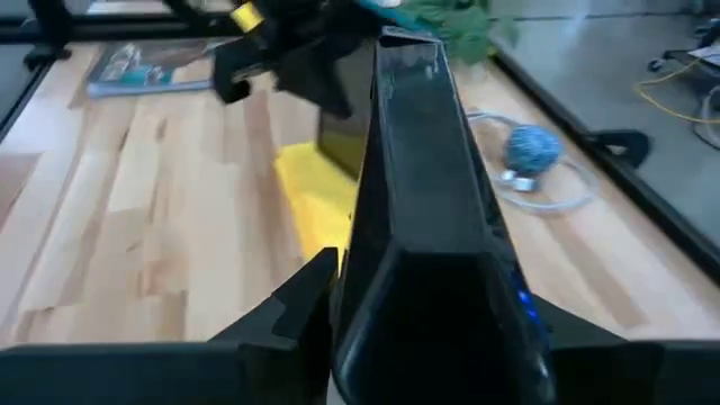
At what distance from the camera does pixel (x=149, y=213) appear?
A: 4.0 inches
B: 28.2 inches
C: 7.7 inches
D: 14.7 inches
D
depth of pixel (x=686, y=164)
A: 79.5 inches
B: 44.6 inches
A
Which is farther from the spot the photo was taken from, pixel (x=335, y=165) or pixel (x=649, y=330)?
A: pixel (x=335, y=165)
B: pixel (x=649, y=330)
A
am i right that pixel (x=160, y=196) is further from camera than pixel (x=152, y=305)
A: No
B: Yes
B
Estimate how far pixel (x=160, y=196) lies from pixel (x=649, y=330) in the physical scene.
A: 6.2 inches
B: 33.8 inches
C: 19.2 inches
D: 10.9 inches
C
